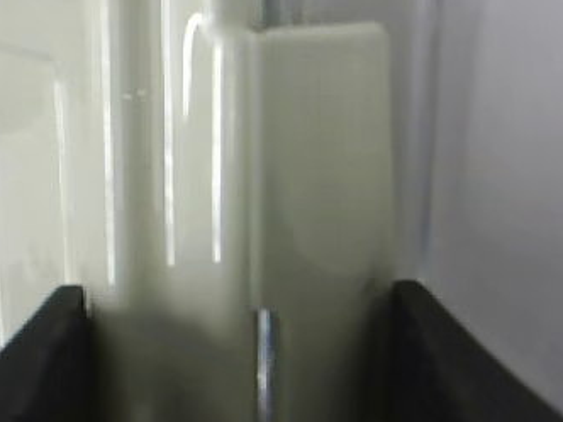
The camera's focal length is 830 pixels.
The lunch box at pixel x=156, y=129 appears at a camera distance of 9.7 cm.
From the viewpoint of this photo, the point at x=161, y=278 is 10.0 cm away.
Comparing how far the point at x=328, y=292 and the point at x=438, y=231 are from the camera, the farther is the point at x=438, y=231.
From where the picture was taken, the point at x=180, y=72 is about 9.3 cm away.
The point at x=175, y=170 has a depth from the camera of 9.6 cm.
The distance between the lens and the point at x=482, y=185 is 14.4 cm.
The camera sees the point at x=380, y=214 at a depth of 10.0 cm.
